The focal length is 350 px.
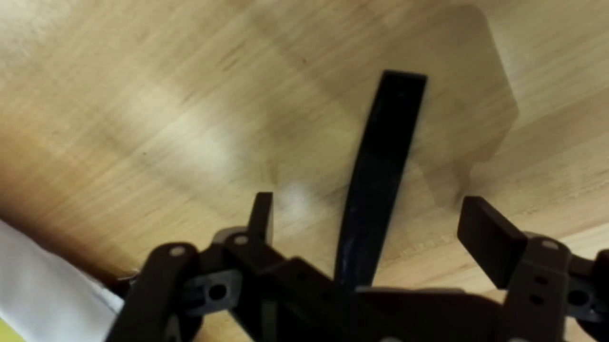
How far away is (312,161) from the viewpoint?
0.508ft

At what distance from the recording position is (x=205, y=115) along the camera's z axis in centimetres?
14.3

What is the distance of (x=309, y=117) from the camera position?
0.141 metres

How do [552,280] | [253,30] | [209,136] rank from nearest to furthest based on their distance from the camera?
[552,280], [253,30], [209,136]

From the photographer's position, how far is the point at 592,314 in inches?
4.43

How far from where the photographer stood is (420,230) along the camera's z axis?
0.179 meters

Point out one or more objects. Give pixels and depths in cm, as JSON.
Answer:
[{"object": "desk", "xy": [190, 95], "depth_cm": 13.8}, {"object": "black utensil handle", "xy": [383, 162], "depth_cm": 15.2}]

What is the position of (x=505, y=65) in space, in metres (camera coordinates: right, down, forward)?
(0.072, -0.038, 0.125)

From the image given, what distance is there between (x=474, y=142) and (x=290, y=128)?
0.251ft

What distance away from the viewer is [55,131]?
0.150 meters

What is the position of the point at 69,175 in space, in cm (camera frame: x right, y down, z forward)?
(-11.2, 0.2, 16.6)

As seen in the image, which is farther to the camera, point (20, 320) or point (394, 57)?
point (20, 320)

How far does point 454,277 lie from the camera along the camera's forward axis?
0.202 meters

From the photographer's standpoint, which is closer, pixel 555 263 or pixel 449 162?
pixel 555 263

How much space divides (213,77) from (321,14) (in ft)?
0.153

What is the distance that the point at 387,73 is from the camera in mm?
129

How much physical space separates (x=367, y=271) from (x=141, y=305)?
0.134 m

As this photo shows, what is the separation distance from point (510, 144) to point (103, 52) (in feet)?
0.537
